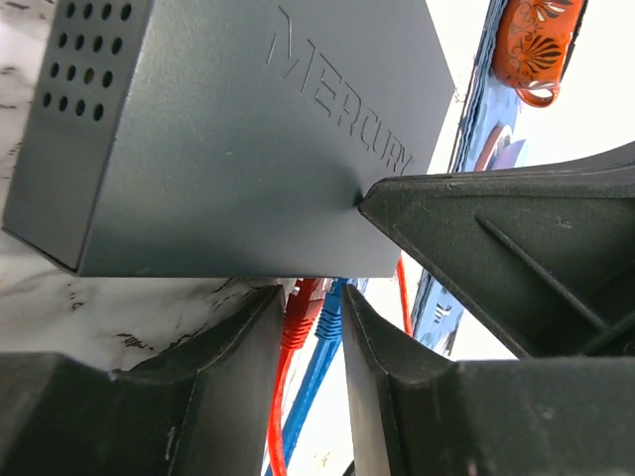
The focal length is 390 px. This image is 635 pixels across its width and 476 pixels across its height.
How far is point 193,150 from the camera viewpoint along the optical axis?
0.222 feet

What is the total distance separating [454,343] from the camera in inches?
28.68

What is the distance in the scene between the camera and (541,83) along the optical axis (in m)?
0.312

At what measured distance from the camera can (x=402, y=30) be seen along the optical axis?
120mm

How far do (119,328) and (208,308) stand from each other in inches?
1.19

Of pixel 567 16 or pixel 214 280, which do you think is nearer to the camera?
pixel 214 280

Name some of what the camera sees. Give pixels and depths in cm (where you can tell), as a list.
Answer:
- red plug [301,312]: 15.0 cm
- blue plug [329,302]

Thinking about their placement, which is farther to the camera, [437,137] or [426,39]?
[437,137]

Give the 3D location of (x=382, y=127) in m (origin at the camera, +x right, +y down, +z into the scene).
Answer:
(0.021, -0.038, 0.129)

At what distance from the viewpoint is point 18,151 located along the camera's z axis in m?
0.066

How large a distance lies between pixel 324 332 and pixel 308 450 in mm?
115

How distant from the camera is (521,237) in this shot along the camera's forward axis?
119 mm

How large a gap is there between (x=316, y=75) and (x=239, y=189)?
3.3cm

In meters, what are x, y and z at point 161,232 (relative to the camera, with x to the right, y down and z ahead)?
(-0.027, -0.002, 0.067)

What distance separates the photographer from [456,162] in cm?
33.2

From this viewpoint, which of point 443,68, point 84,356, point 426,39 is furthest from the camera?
point 443,68

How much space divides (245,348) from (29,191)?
5.3cm

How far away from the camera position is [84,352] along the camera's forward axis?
89 millimetres
